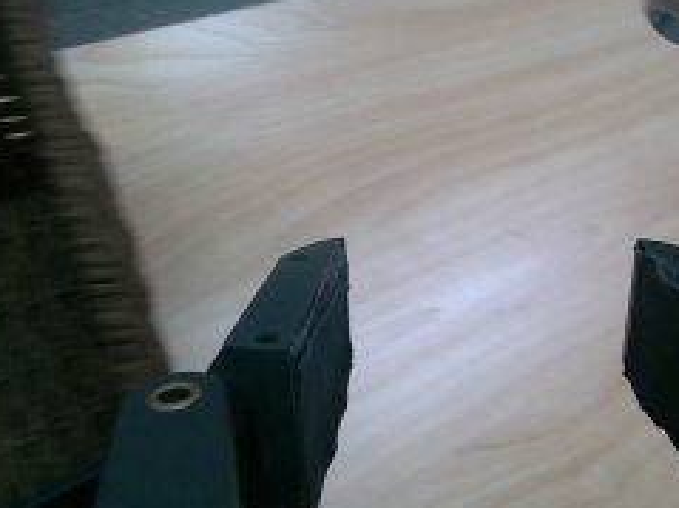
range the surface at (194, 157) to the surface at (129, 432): 9 inches
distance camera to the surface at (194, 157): 12 inches
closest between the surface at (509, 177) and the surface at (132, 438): the surface at (132, 438)
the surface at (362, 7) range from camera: 14 inches
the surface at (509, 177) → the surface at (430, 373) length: 4 inches
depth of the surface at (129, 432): 3 inches
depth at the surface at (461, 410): 10 inches
